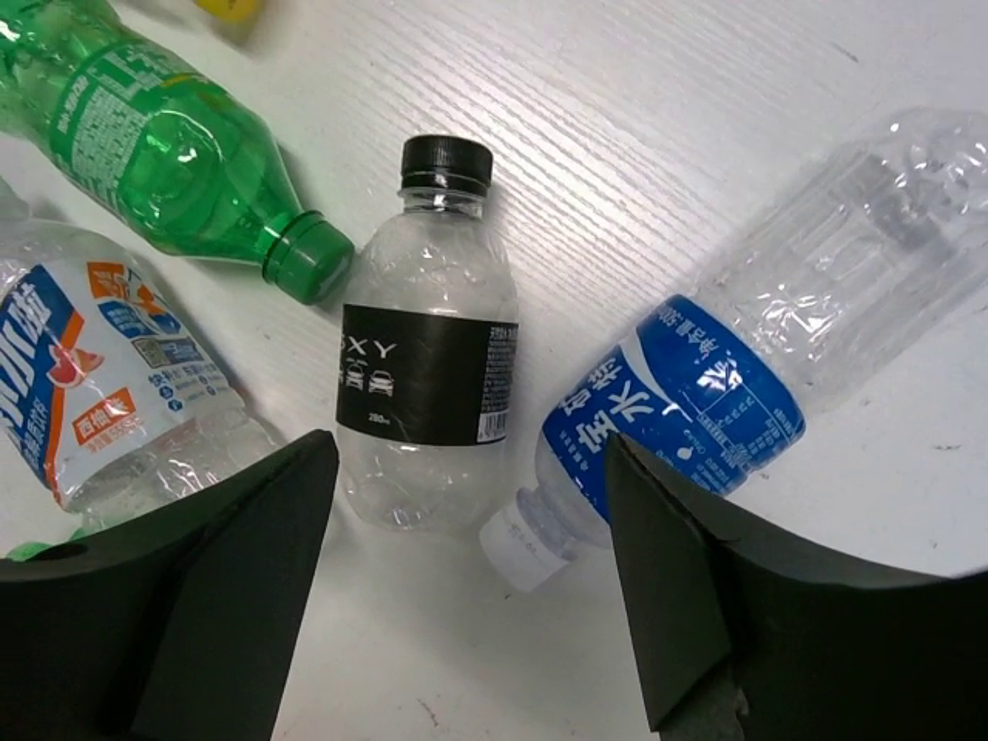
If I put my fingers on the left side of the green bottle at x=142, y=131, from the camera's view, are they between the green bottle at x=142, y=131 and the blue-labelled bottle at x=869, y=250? no
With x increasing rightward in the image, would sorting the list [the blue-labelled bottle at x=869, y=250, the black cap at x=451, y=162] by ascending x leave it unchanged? no
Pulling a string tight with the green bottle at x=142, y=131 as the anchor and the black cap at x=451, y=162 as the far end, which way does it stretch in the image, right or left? right
